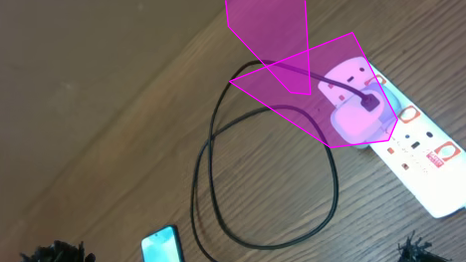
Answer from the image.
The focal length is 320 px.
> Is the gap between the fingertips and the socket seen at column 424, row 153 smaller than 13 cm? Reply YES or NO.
NO.
